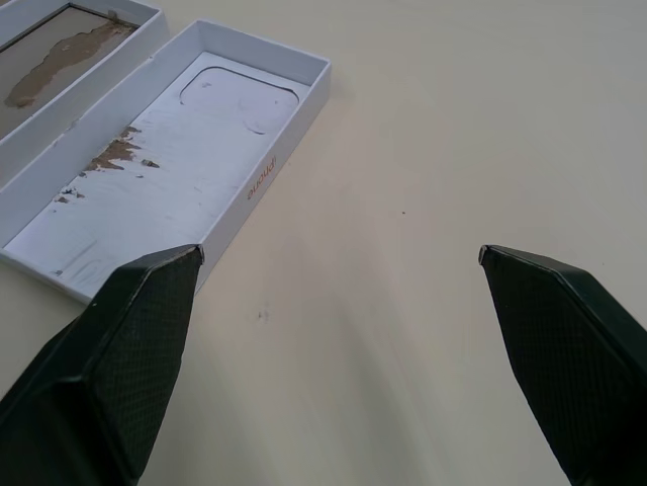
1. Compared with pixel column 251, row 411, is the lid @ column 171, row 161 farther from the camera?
yes
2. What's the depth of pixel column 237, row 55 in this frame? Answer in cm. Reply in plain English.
From where the picture was taken, pixel column 237, row 55 is about 26.6 centimetres away.
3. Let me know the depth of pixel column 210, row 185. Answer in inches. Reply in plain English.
In camera coordinates, pixel column 210, row 185 has a depth of 8.4 inches.
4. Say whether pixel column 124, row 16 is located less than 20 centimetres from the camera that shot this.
no
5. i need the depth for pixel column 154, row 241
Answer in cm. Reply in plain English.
The estimated depth of pixel column 154, row 241 from the camera is 19.3 centimetres.
